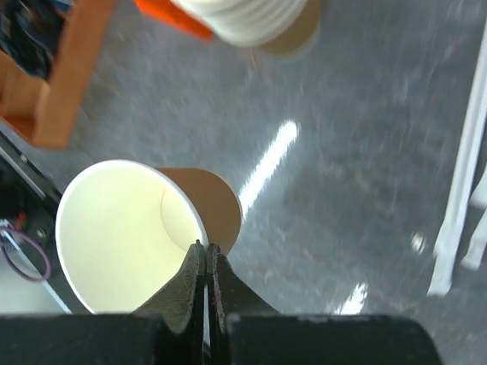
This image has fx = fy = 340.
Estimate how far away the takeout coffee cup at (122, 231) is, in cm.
19.8
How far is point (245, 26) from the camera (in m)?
0.227
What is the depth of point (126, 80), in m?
0.428
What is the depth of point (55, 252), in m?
0.517
